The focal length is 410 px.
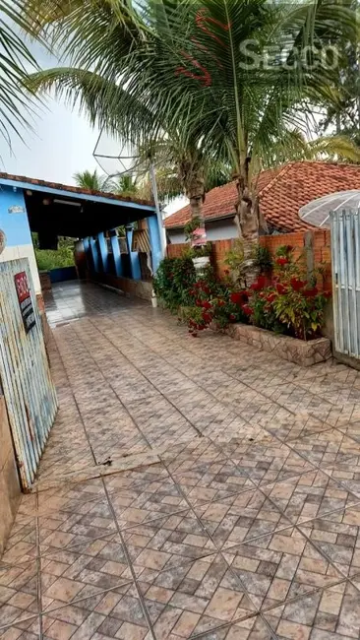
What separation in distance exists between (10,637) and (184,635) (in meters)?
0.93

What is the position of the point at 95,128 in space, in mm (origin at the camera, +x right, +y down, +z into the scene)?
(-1591, -3619, 7711)

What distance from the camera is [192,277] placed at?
1031cm

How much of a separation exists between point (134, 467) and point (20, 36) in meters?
3.15

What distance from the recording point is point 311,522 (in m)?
2.64

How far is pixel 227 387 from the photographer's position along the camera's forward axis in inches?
209

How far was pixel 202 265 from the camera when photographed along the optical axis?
30.1 feet

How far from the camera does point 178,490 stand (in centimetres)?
319

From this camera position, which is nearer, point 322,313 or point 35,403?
point 35,403

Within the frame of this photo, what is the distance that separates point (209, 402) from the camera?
4891 mm

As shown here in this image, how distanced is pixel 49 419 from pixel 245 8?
5.68 m

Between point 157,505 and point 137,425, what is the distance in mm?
1499

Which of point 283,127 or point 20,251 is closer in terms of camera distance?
point 283,127

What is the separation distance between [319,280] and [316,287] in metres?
0.11

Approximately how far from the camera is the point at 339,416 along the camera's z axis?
4062mm

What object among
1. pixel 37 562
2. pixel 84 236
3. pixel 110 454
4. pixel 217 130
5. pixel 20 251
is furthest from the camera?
pixel 84 236

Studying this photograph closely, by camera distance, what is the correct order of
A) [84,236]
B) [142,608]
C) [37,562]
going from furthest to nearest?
[84,236] → [37,562] → [142,608]

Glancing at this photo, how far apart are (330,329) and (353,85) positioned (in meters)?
4.41

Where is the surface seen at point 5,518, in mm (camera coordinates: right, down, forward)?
(-1261, 1432, 2945)

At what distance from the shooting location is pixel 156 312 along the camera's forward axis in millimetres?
12047

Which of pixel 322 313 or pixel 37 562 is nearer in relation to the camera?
pixel 37 562

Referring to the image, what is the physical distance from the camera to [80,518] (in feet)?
9.90

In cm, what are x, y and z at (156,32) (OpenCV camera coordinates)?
(-33, -414, 586)
